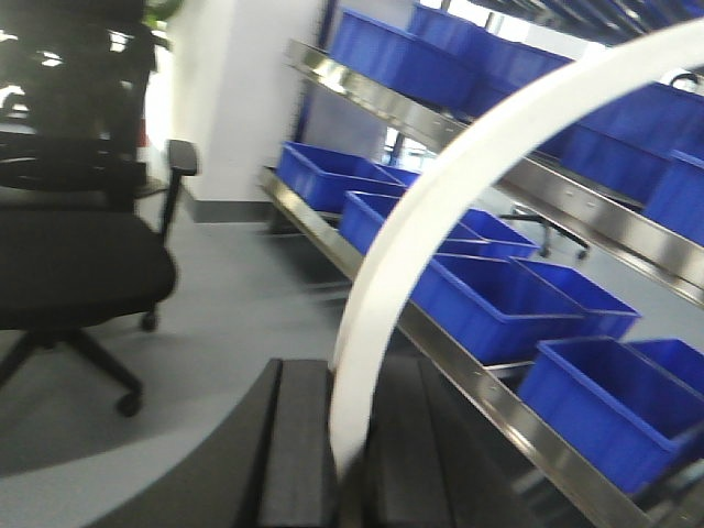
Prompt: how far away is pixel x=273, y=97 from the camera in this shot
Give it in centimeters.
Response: Approximately 230.9 cm.

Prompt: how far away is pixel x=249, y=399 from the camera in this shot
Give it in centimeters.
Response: Approximately 9.4 cm.

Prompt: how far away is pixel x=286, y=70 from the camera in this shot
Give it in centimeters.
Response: Approximately 228.4 cm.

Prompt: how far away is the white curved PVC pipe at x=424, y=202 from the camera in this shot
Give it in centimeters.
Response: Approximately 9.0 cm.

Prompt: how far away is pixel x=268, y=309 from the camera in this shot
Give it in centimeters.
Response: Approximately 205.7 cm.

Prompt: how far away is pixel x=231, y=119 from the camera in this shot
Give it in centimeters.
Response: Approximately 231.1 cm.

